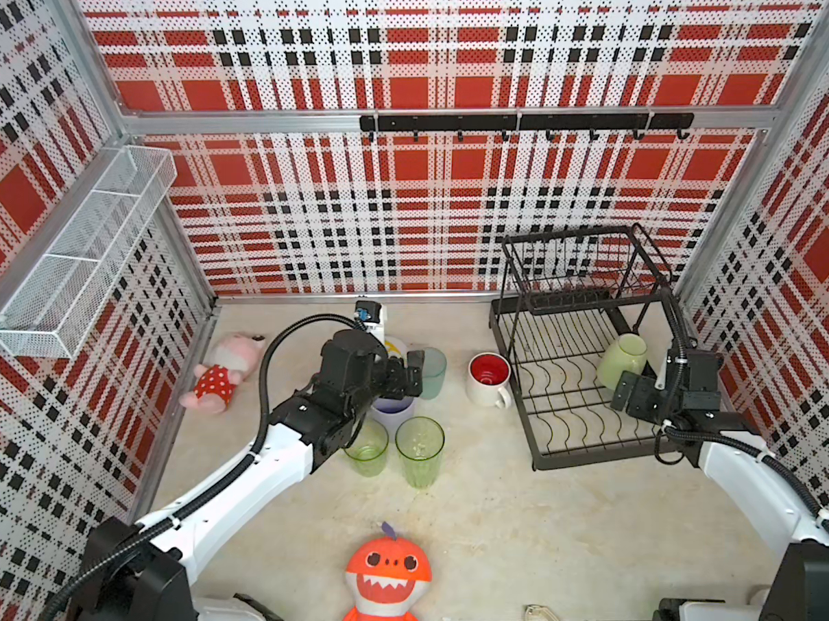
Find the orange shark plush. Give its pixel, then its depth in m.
(385, 576), 0.755 m
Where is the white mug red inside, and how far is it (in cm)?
(489, 373), 106.6 cm
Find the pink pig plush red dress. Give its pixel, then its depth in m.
(217, 381), 1.003 m
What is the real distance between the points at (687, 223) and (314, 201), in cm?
82.3
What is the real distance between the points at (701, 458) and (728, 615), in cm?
17.2
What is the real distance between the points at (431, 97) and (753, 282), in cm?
73.5
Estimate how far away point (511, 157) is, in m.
1.00
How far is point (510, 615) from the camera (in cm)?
79.6
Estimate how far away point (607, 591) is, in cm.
82.5
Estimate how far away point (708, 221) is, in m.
1.11
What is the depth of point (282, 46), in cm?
82.6
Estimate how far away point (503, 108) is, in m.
0.92
